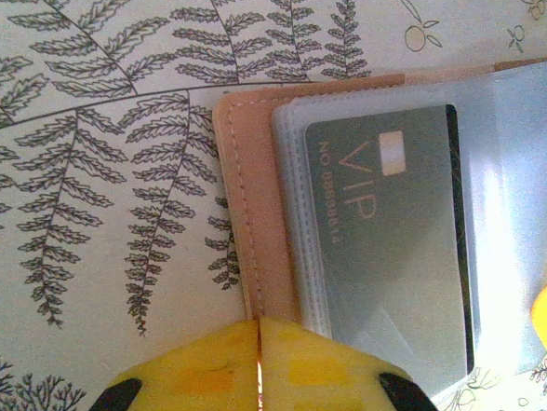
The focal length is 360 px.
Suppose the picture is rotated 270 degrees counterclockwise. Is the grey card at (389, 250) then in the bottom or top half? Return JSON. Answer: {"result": "bottom"}
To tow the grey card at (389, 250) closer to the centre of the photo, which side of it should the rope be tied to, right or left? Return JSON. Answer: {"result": "left"}
